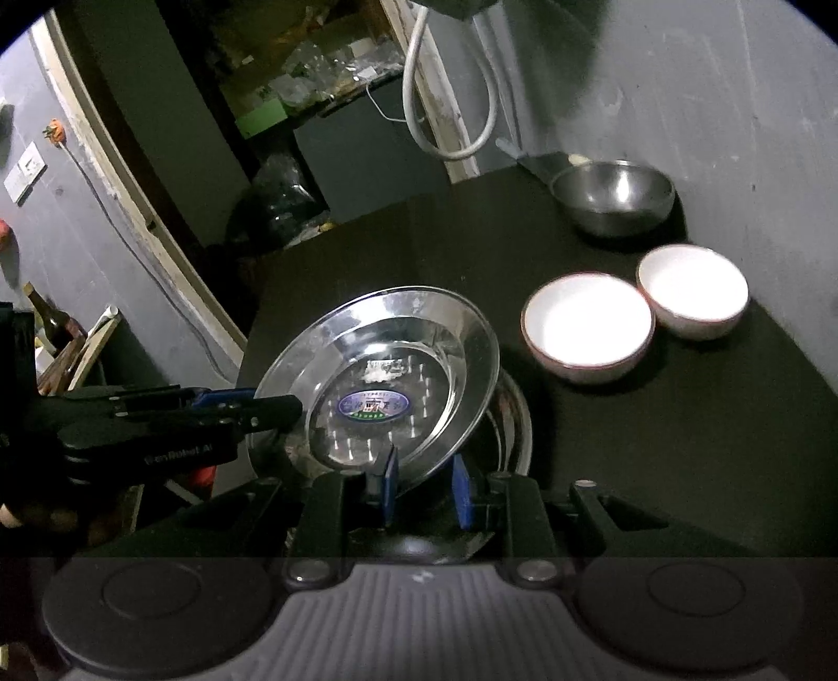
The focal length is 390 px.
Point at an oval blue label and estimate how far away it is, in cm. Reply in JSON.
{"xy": [367, 405], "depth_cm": 20.6}
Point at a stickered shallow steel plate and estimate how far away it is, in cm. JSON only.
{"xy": [403, 365], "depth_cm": 21.6}
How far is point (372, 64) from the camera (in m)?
1.008
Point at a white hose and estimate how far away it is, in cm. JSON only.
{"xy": [420, 26], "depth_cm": 47.2}
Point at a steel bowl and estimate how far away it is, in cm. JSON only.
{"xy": [615, 199], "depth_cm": 33.8}
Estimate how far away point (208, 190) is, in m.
1.481
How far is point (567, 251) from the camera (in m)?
0.341
